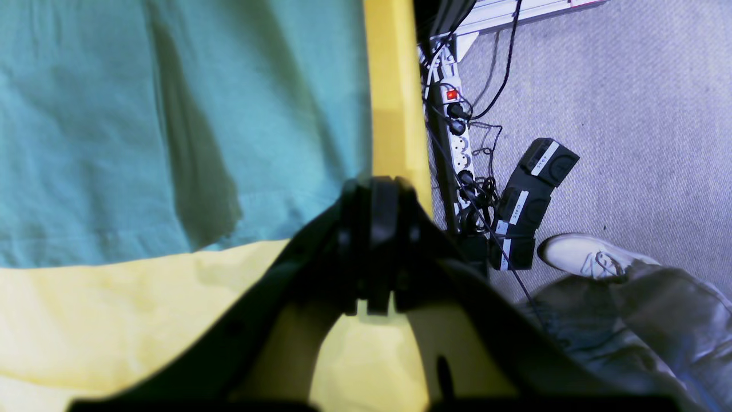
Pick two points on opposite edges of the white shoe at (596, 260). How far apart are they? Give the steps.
True size: about 11.2 cm
Edges: (592, 278), (603, 240)
Apparent size = sqrt((603 - 592)^2 + (278 - 240)^2) = 40 px
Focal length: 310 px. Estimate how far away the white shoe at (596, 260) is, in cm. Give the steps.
Depth = focal length * true size / apparent size = 310 * 11.2 / 40 = 86.8 cm
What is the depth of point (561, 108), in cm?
83.4
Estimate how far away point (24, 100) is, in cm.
14.5
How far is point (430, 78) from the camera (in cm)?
79.8
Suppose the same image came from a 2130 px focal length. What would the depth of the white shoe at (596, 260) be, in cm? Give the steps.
Depth = focal length * true size / apparent size = 2130 * 11.2 / 40 = 596.4 cm
